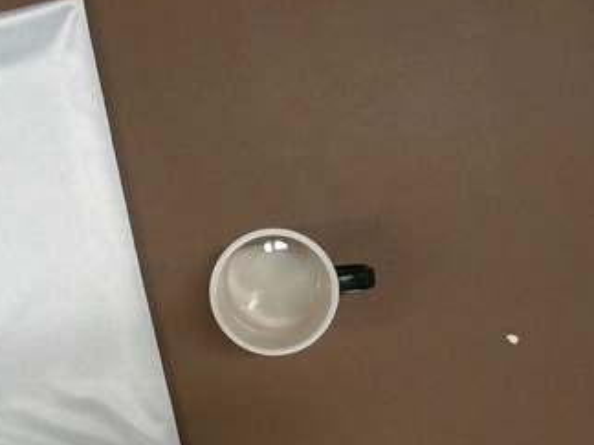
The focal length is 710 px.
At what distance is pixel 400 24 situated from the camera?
601 mm

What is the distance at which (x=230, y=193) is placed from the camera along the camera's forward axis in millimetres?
603

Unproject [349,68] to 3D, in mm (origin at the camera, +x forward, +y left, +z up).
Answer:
(601, -43, 127)

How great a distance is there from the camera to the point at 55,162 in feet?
1.959

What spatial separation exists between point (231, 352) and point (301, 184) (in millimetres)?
157

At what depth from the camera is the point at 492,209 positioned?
0.607m

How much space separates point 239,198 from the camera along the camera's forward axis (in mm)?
604

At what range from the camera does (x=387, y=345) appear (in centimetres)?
61.0

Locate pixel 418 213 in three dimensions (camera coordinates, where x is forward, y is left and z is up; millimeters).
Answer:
(606, -103, 7)

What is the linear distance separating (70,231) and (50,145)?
0.074 m

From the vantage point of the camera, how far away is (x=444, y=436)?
2.011ft

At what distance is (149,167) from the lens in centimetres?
60.1

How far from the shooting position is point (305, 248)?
0.593m

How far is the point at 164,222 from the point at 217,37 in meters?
0.160

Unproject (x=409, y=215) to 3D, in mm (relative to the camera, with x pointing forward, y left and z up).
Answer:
(606, -95, 5)

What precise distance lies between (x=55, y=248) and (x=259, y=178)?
0.600ft

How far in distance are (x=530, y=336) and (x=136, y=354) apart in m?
0.341

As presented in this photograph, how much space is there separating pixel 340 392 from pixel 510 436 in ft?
0.511
